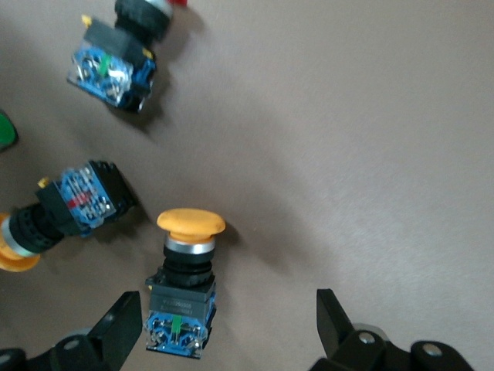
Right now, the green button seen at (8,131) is 17.5 centimetres from the gripper tips.
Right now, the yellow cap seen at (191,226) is 4.4 centimetres from the gripper tips.
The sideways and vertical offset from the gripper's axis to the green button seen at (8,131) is 14.4 centimetres to the left and 9.1 centimetres up.
